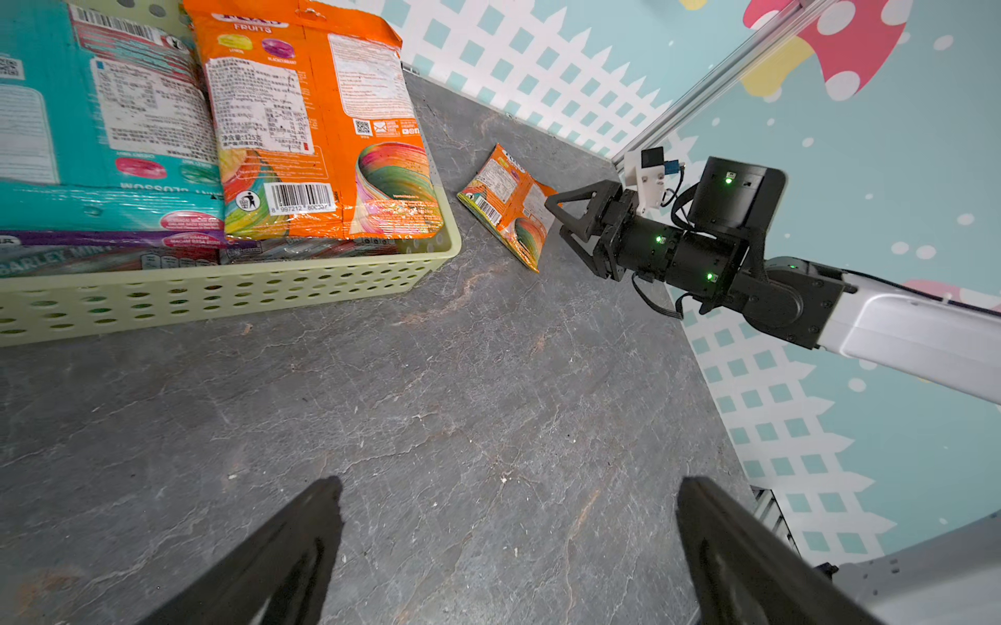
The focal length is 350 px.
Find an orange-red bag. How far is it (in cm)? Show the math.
Pixel: (325, 170)
Opposite edges: (217, 134), (409, 99)
Size in pixels = sqrt((409 - 217)^2 + (134 - 99)^2) = 195 px
Actual size ≈ 12.8 cm
Depth = focal length * actual size / size in pixels = 350 * 12.8 / 195 = 23.0 cm
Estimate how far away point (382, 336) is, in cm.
30.7
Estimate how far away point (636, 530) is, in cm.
40.7
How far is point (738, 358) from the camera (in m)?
0.702
